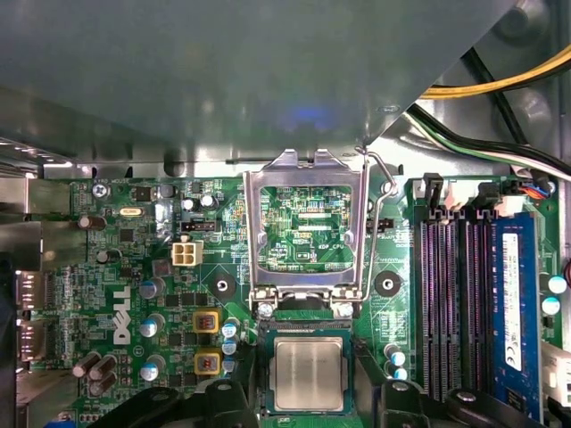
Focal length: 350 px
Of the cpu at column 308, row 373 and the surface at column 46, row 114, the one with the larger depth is the cpu at column 308, row 373.
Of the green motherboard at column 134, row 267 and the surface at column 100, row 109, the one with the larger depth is the green motherboard at column 134, row 267.
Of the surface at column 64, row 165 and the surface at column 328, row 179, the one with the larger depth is the surface at column 64, row 165.
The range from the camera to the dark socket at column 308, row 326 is 15.4 centimeters.
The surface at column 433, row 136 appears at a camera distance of 15.5 centimeters.
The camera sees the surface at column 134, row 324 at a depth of 16.0 centimeters.
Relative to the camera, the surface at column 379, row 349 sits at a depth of 16.0 centimeters.
